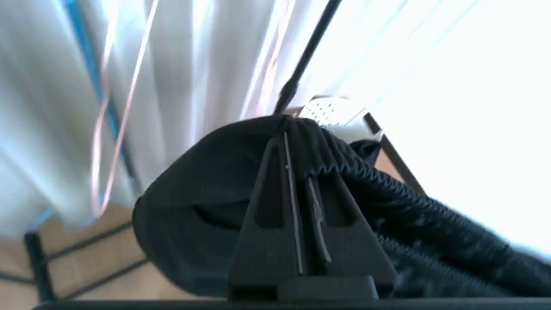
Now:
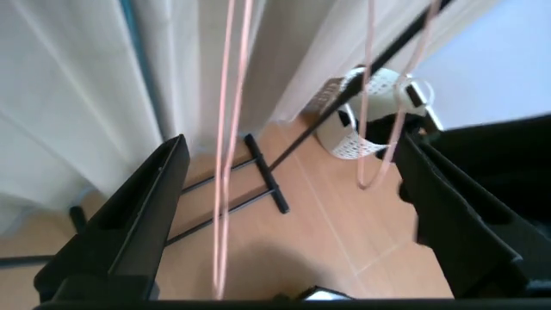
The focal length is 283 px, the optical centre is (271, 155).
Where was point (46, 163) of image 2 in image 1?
out of view
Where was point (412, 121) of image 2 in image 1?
[371, 147]
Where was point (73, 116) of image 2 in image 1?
[27, 121]
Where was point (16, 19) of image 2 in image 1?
out of view
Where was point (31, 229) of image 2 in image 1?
out of view
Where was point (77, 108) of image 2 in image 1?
[32, 113]
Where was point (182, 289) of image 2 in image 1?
out of view
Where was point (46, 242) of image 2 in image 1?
out of view
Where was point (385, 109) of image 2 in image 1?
[348, 139]
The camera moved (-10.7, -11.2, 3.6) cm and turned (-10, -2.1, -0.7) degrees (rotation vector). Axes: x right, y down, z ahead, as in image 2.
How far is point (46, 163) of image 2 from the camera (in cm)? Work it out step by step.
In image 1: out of view, so can't triangulate
Depth ≈ 74.2 cm
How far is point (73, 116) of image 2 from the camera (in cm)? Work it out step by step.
In image 1: (27, 121)
Lens distortion: small
Without the rotation = (27, 121) rotated by (10, 2.1, 0.7) degrees = (37, 68)
Disparity in y = 68 - 116 = -48 px
Pixels from centre = 68 - 155 = -87 px
Depth = (focal length · move down - pixels from centre · move ahead) / disparity = (283 · (-11.2) - (-87) · 3.6) / (-48) = (-3169.6 - (-313.2)) / (-48) = -2856.4 / (-48) = 59.5 cm
